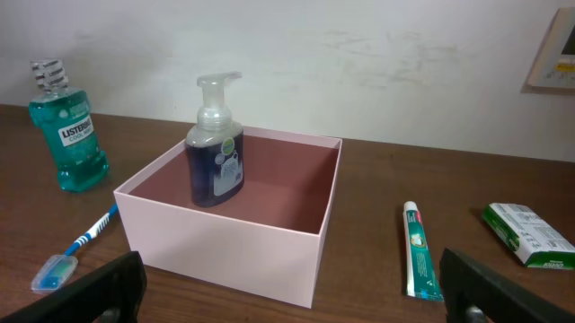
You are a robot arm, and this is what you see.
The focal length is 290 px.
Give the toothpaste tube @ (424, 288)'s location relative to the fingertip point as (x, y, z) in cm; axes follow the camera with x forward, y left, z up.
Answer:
(18.9, -13.7, -9.1)
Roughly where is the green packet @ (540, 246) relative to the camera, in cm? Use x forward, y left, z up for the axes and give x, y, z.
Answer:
(31.5, -27.9, -9.4)
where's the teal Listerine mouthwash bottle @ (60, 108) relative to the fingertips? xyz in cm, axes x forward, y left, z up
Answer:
(27.0, 28.3, 10.1)
